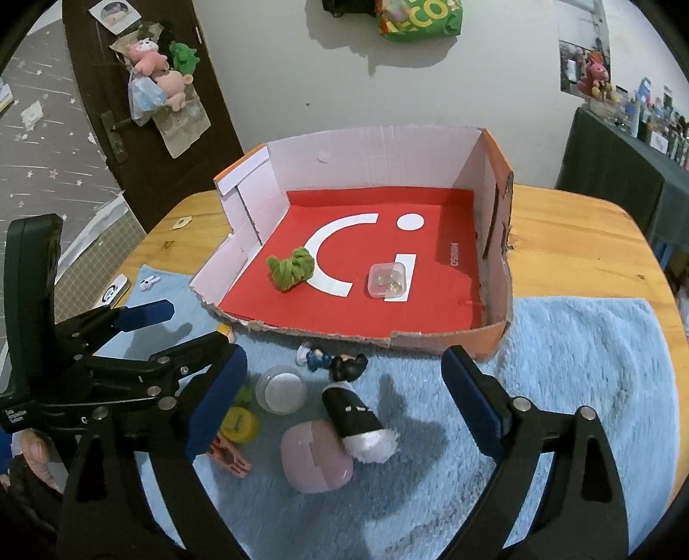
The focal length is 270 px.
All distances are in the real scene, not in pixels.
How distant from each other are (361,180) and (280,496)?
0.341 metres

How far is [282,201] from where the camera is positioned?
14.73 inches

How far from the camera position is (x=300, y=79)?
1073mm

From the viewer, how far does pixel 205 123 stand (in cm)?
119.4

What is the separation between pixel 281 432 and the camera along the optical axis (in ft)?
0.555

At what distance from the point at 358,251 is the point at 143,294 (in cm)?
34.0

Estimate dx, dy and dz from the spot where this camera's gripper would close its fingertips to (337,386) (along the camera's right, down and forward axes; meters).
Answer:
(-0.005, 0.039, 0.040)

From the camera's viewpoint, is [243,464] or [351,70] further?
[351,70]

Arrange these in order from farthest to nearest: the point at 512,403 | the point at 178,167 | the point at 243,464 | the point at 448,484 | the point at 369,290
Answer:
the point at 178,167 → the point at 369,290 → the point at 243,464 → the point at 448,484 → the point at 512,403

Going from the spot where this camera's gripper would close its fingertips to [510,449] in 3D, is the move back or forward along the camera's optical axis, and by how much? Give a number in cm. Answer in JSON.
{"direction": "back", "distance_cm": 8.2}

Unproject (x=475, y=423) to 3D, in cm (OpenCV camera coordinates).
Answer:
(4.5, 5.1, 7.2)

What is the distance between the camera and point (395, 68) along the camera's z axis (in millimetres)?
900

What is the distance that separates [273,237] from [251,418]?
23.6 cm

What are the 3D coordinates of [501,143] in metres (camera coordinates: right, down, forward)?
(0.735, -0.605, 0.964)

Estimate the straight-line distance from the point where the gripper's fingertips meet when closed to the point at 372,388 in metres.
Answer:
0.073

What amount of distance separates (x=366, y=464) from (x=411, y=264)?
0.604 feet

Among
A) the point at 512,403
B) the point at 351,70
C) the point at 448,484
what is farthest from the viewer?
the point at 351,70

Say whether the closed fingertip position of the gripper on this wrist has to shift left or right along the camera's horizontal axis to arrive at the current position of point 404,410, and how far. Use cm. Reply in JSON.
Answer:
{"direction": "right", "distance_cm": 4.2}

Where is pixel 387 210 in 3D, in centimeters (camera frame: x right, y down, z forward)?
(5.7, -8.1, 32.9)

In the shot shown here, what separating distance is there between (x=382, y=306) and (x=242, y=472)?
0.178 m

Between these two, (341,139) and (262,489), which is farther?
(341,139)

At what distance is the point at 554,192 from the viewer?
0.306 m

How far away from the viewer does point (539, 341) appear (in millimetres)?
167

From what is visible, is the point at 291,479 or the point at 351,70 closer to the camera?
the point at 291,479

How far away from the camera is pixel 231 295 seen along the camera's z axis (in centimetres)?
27.7

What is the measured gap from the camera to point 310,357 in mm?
193

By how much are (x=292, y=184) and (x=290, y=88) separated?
1158mm
